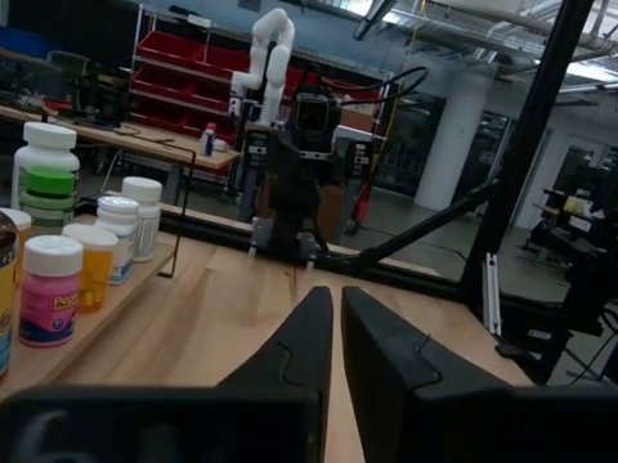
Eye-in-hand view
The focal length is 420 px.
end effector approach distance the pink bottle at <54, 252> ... 6.9 in
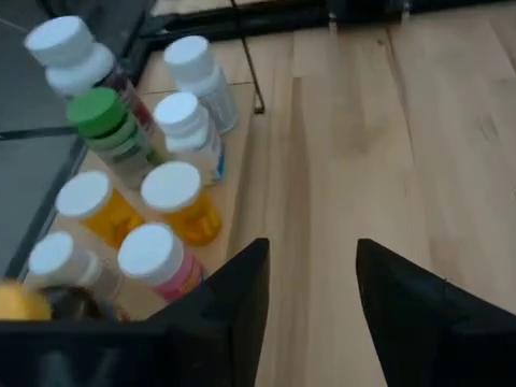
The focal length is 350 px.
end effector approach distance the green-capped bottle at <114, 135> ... 8.2 in
